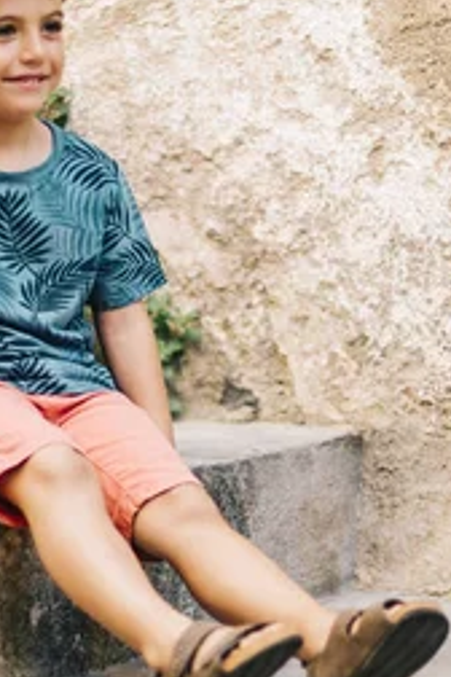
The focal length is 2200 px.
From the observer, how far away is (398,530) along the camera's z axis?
3.76 m

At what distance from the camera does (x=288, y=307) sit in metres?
3.84

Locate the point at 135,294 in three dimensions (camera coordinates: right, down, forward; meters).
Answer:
(-0.13, -0.07, 3.27)

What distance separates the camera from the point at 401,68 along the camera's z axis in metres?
3.73

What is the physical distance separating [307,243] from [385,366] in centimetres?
25

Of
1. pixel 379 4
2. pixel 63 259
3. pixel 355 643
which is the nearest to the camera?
pixel 355 643

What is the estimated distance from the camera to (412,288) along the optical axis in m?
3.74

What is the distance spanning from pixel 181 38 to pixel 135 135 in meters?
0.19

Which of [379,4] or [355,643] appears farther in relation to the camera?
[379,4]

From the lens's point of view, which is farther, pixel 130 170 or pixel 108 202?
pixel 130 170

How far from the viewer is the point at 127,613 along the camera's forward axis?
270 cm

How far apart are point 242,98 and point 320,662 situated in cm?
145

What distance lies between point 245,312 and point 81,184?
0.71 m

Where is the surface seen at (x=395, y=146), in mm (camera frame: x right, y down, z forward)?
(288, -325, 3740)

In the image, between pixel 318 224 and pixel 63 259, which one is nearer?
pixel 63 259

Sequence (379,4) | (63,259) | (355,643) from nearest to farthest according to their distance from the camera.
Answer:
(355,643) < (63,259) < (379,4)

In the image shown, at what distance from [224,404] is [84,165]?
77 centimetres

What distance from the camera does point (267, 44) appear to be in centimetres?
384

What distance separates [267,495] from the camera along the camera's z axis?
11.5 feet

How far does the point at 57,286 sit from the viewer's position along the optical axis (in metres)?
3.18

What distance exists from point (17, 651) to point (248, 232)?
3.73 feet

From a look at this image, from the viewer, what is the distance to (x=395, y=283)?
375 cm

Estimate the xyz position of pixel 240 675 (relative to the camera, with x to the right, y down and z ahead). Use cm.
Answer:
(2, 37, 247)
